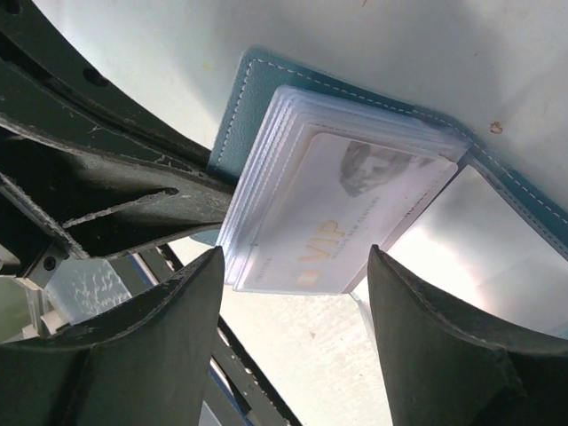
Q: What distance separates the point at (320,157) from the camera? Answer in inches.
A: 4.7 in.
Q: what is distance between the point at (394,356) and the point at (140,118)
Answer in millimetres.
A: Estimated: 121 mm.
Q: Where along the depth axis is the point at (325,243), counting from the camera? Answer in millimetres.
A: About 155 mm.
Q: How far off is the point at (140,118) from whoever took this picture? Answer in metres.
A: The point at (140,118) sits about 0.147 m away.
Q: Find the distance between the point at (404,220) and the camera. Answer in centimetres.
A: It's about 15.3 cm away.
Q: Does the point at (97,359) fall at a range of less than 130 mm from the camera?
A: Yes.
